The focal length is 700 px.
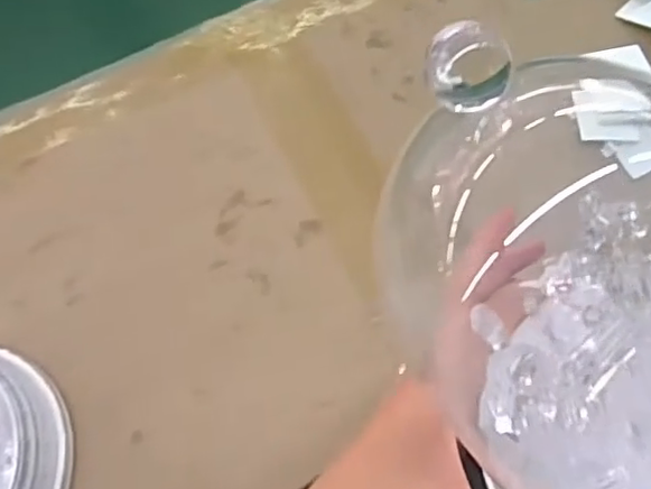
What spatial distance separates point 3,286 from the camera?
501 millimetres

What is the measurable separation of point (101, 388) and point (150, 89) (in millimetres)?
215

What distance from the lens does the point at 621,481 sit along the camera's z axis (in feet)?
0.806

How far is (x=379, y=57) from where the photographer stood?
520mm

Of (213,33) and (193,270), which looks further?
(213,33)

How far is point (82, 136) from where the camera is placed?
53.5 cm

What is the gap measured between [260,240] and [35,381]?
0.487ft

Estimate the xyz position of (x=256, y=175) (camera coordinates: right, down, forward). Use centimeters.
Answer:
(-4.5, -5.1, 50.9)

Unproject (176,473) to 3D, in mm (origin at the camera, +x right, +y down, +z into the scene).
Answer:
(-80, 127, 450)

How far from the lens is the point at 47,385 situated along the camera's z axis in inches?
18.39

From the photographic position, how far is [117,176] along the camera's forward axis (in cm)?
52.4

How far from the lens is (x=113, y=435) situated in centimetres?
46.3

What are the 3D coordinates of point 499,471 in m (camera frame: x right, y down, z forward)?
(0.065, 0.082, 0.263)

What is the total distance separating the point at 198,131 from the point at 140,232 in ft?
0.270

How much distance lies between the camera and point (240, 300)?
0.482 meters

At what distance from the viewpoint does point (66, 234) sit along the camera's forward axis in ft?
1.681

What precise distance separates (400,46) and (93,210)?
24.5 cm

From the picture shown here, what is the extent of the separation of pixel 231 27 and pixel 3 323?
258mm

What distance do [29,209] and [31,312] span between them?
7.1 cm
